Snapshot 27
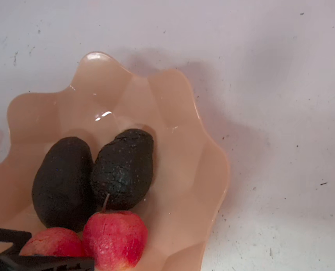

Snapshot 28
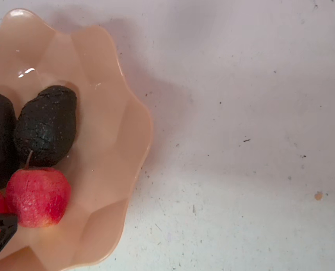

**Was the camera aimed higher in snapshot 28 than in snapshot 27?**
no

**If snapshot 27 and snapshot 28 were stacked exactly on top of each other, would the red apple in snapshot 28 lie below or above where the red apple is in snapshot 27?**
above

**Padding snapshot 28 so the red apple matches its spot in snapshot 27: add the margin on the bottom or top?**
top

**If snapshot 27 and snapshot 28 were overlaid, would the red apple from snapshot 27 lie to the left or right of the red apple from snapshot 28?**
right

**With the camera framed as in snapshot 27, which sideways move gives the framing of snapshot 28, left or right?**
right

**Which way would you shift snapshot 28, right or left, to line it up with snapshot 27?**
right

